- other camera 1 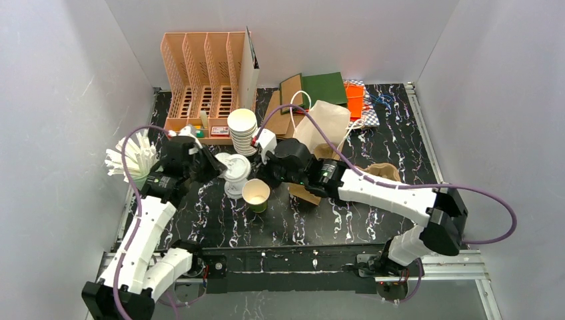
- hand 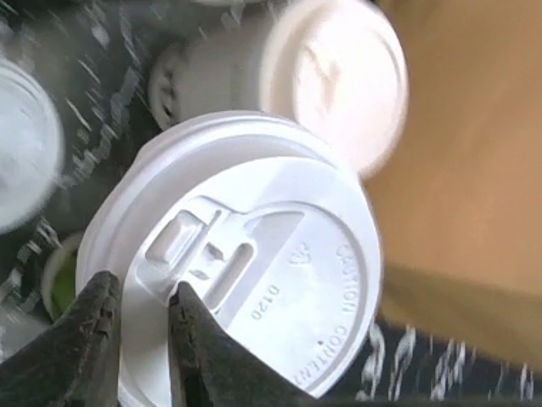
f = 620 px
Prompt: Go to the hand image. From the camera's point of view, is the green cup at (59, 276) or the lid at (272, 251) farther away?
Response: green cup

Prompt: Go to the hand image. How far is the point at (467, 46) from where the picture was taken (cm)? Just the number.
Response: 38

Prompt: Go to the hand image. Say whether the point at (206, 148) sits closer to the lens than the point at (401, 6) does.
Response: Yes.

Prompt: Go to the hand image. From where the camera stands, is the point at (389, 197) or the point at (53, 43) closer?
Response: point at (53, 43)

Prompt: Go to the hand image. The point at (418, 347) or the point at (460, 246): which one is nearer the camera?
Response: point at (460, 246)

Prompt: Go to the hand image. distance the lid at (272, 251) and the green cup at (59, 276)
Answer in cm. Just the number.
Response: 20

